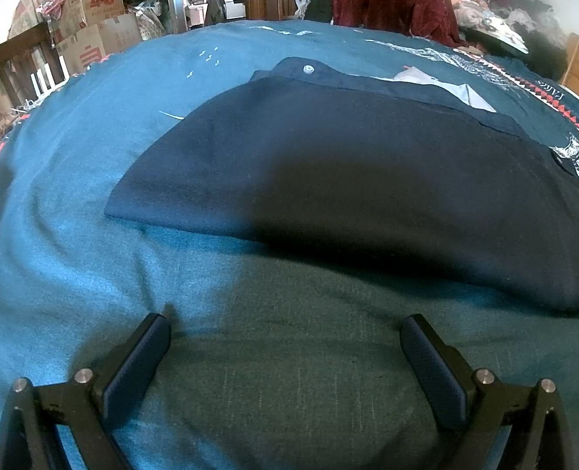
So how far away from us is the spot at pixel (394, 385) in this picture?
3.0 inches
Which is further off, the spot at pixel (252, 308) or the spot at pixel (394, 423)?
the spot at pixel (252, 308)
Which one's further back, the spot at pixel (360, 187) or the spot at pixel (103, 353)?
the spot at pixel (360, 187)
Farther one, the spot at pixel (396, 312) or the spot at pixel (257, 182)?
the spot at pixel (257, 182)
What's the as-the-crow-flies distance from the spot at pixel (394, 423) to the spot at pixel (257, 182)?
4.4 inches
